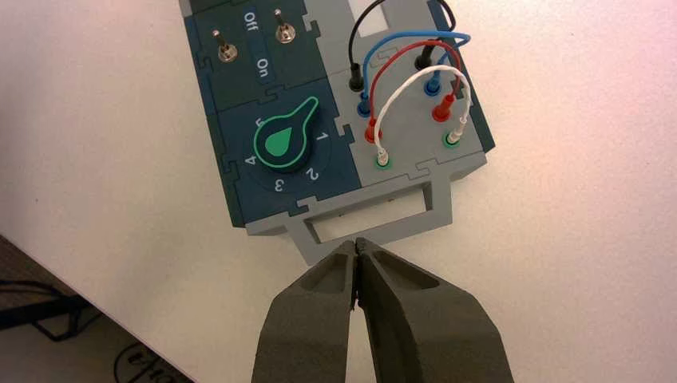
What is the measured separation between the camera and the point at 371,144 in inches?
10.28

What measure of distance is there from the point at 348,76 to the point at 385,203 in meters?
0.131

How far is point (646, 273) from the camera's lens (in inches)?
12.17

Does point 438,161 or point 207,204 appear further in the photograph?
point 207,204

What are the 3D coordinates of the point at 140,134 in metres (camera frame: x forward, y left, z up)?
(0.381, 0.221, 0.065)

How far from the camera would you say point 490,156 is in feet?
1.108

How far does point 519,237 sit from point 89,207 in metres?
0.454

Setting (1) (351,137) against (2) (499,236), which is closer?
(1) (351,137)

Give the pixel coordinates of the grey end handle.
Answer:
[375,218]

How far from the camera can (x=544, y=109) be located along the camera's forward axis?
0.338 meters

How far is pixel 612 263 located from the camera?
1.026 ft

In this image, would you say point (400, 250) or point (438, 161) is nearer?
point (438, 161)

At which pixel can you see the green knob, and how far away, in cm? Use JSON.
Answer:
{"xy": [283, 141], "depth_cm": 24.7}

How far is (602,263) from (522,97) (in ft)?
0.576

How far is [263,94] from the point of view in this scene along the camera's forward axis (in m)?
0.276

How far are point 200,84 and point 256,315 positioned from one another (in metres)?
0.222

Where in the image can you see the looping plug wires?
[410, 67]

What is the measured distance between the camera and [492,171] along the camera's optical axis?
33.6 centimetres

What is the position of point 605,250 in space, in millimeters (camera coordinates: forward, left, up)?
(315, -253, -54)

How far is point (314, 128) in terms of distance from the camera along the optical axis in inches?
10.52
